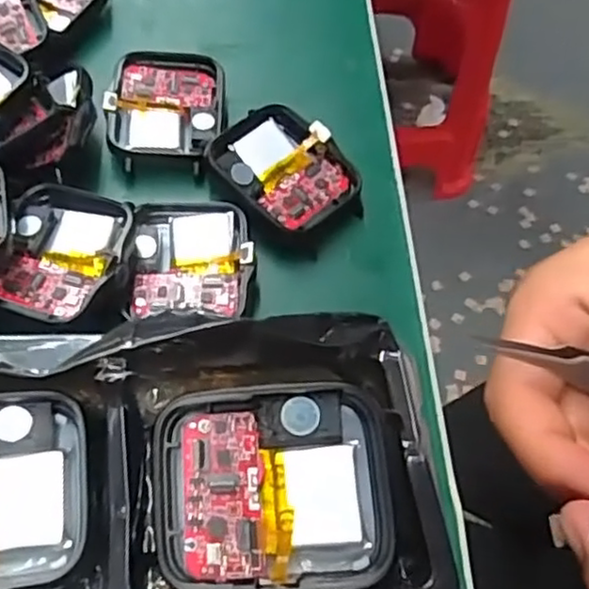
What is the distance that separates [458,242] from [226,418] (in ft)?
3.334

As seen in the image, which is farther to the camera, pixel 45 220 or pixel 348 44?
pixel 348 44

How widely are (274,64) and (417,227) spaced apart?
2.920ft

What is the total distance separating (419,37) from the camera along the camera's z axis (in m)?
1.284

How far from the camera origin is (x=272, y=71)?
0.808 feet

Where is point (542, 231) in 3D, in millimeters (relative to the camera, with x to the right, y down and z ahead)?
(387, -95, 1115)

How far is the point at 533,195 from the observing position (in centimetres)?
115.4

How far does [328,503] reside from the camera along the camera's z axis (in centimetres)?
12.1

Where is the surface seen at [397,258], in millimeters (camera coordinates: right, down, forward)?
(31, -10, 209)

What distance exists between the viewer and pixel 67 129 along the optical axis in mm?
203

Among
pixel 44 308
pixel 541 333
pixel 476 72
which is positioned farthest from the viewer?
pixel 476 72

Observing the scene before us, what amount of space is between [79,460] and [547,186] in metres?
1.154

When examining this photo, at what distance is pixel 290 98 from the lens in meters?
0.239

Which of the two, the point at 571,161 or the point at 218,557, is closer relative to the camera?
the point at 218,557

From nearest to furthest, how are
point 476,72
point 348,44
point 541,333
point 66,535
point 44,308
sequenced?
point 66,535 → point 44,308 → point 541,333 → point 348,44 → point 476,72

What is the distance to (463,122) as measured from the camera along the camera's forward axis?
1.036 metres

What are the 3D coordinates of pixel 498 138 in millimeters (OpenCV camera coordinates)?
(344, -264, 1211)

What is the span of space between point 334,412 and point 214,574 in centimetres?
3.7

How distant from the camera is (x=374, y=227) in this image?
0.214 metres

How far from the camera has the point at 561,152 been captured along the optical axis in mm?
1209

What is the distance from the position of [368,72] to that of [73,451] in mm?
176

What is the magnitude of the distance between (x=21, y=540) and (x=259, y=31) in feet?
0.681

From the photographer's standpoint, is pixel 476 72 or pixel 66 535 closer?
pixel 66 535
